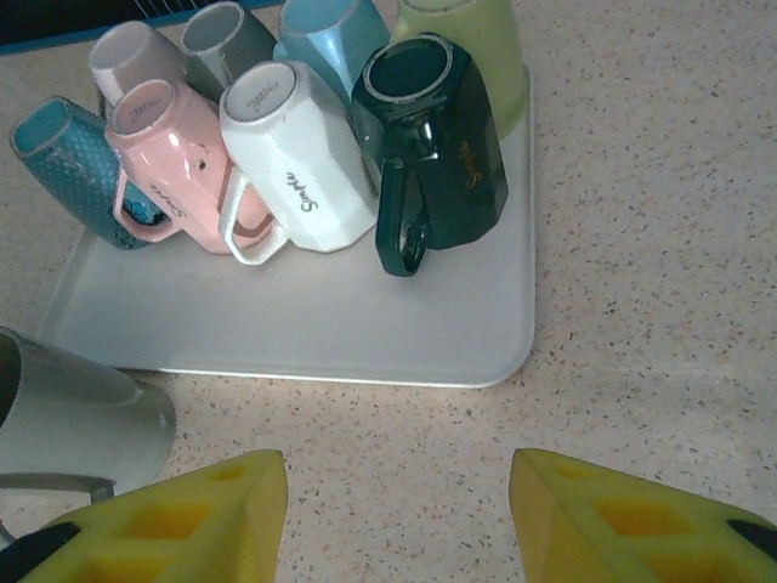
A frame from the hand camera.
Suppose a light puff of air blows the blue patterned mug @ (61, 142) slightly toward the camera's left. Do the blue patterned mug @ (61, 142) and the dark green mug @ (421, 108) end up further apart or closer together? further apart
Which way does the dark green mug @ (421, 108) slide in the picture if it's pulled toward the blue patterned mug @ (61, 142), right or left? left
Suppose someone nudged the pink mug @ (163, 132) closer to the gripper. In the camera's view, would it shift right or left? right
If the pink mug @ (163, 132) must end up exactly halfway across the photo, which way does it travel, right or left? right
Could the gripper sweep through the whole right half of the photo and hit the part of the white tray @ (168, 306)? no
